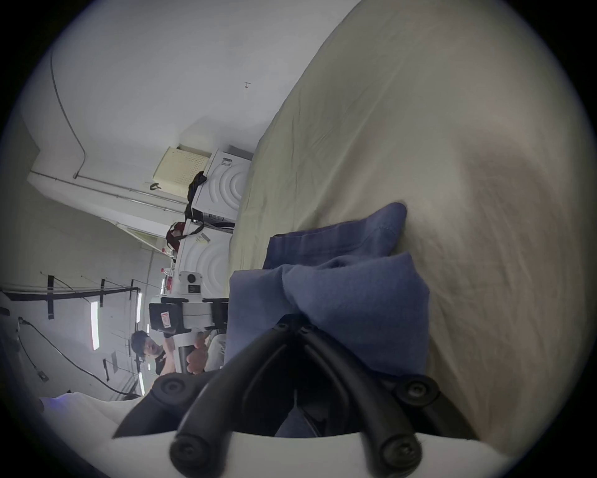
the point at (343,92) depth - 0.17 meters
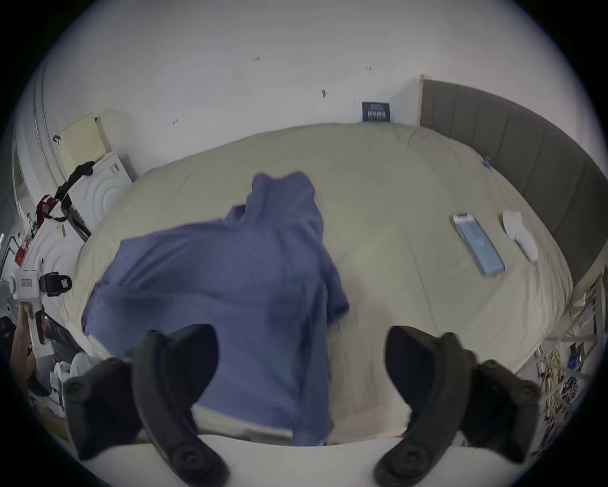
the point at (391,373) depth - 0.08 meters
